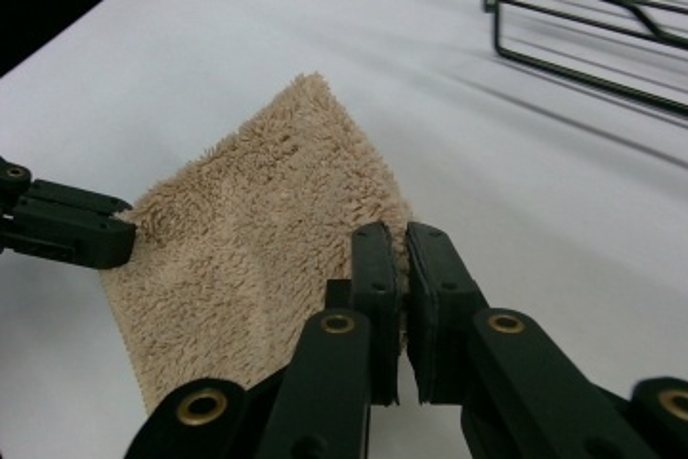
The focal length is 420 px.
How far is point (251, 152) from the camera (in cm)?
18.1
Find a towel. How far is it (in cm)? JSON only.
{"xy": [241, 249], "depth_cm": 16.8}
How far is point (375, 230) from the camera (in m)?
0.12
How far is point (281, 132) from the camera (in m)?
0.18
